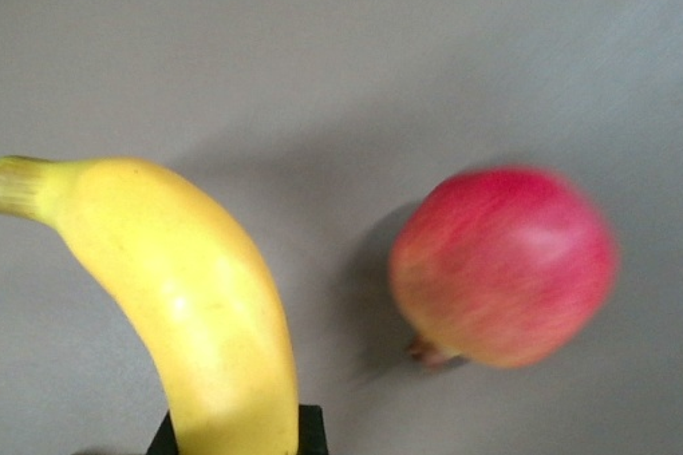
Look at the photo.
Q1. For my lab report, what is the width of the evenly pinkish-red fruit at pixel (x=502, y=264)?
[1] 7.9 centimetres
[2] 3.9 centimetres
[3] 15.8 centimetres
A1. 1

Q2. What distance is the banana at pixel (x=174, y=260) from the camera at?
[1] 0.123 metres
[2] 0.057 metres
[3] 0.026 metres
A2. 1

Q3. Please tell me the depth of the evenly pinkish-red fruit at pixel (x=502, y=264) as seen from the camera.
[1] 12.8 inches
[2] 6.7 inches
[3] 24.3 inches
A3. 2

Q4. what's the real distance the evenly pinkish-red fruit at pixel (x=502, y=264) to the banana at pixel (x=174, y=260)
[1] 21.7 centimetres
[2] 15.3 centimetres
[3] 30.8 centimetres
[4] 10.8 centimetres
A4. 4

